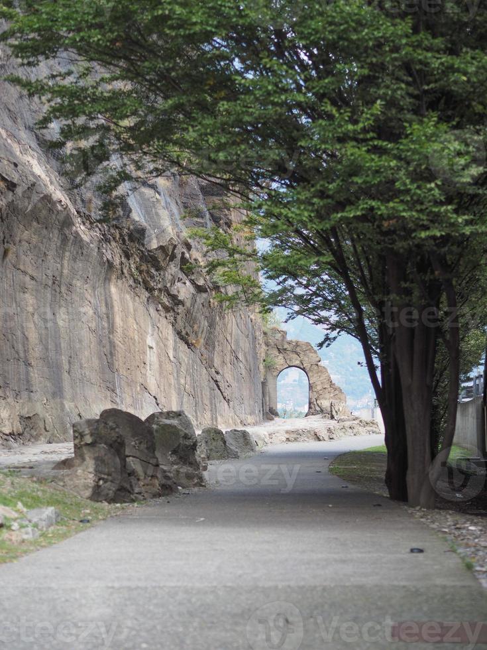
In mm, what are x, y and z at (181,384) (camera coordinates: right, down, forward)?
(-2686, 2558, 35531)

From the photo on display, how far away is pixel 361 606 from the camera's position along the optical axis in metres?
5.12

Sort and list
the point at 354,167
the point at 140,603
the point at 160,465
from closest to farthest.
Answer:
the point at 140,603 < the point at 354,167 < the point at 160,465

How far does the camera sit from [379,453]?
95.5ft

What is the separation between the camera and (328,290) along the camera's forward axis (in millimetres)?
17859

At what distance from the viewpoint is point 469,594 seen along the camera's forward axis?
5.44m

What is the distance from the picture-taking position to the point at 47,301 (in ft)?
77.4

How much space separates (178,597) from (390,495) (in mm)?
9172

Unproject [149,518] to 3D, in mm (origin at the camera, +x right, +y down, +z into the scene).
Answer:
(-1144, 2348, 10016)

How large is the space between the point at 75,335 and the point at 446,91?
16.6 meters

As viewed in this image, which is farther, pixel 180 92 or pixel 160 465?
pixel 160 465

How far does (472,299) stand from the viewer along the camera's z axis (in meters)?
15.5

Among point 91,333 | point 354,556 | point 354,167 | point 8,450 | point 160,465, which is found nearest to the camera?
point 354,556

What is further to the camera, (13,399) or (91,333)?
(91,333)

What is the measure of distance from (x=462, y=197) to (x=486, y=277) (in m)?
3.15

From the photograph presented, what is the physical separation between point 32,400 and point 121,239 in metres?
9.94

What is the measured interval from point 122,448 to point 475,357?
740 inches

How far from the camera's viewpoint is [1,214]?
2084cm

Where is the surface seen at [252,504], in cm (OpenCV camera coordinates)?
(13, 261, 1200)

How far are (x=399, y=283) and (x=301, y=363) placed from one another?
6411 cm

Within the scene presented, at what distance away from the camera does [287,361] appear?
248 feet

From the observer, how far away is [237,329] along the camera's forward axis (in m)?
48.2

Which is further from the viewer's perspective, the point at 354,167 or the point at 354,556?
the point at 354,167
